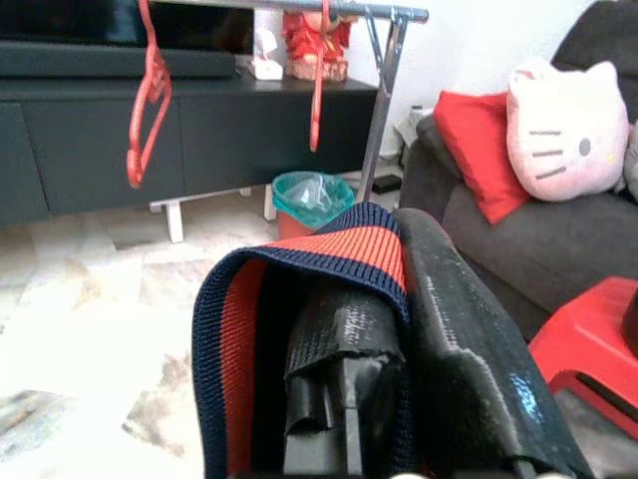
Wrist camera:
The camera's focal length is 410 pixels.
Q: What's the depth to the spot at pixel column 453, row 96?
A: approx. 1.093 metres
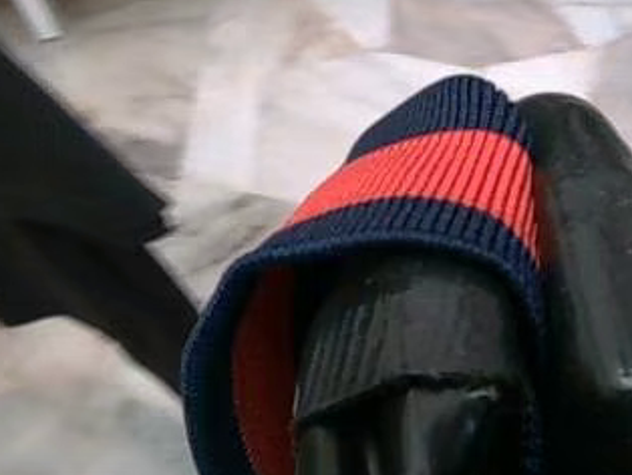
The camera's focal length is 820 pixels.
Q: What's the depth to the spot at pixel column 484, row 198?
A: approx. 0.064 metres
